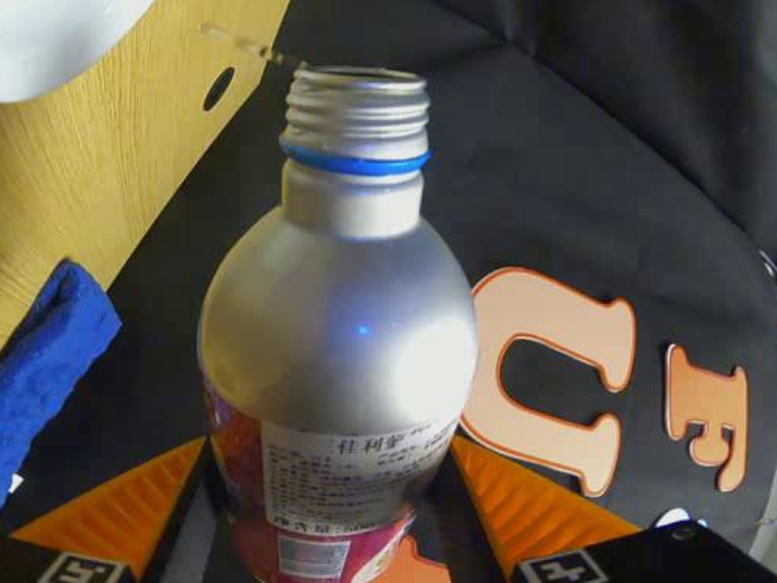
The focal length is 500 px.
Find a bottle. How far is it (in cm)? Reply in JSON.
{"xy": [338, 339], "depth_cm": 8.2}
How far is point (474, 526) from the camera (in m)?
0.09
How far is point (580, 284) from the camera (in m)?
0.61
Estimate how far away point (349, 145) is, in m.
0.08
